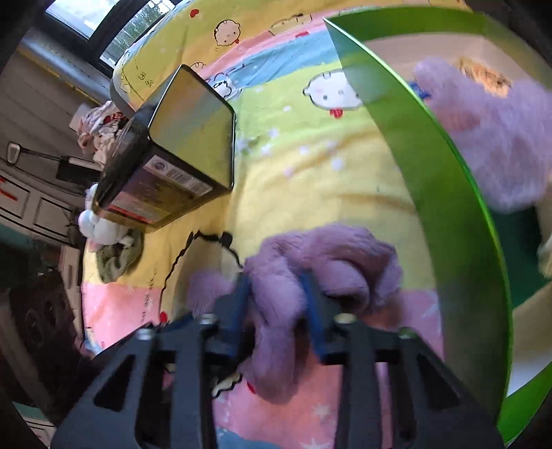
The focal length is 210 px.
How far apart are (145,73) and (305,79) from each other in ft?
1.690

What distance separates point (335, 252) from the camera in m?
0.106

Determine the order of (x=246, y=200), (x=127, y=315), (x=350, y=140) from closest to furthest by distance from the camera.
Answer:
(x=350, y=140), (x=246, y=200), (x=127, y=315)

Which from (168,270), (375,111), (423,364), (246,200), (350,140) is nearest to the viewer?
(423,364)

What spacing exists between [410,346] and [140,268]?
0.281 m

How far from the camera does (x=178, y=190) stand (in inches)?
6.20

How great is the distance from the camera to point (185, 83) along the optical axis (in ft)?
0.493

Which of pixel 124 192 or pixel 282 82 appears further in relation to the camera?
pixel 282 82

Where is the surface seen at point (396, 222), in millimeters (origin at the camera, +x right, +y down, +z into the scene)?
(71, -3, 112)

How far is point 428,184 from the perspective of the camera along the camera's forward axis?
7.7 cm

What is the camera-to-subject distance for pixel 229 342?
72 mm

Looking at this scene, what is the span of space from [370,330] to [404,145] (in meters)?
0.092

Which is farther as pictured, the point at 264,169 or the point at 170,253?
the point at 170,253

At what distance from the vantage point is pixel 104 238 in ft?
0.675

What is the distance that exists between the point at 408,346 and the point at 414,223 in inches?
2.87

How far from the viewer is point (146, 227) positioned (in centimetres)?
21.1

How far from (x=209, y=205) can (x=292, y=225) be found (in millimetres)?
87

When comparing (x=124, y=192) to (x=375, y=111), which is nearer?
(x=375, y=111)

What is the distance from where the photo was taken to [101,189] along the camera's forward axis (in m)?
0.146

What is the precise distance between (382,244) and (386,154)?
68 mm

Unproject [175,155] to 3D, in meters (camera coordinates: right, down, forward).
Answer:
(-0.068, -0.047, 0.126)

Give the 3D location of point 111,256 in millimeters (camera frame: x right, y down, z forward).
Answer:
(-227, 41, 223)

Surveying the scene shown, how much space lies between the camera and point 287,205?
152 millimetres
